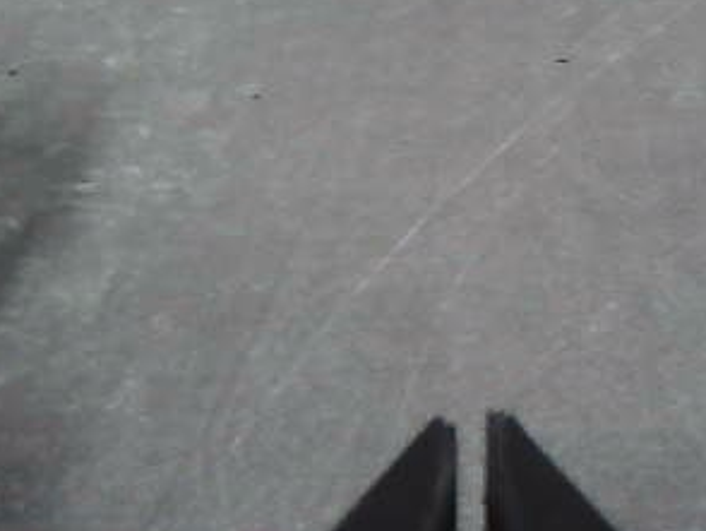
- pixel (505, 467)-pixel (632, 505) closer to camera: pixel (505, 467)
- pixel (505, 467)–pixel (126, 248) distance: 259 mm
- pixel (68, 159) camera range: 395 mm
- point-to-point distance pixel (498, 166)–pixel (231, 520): 166 mm
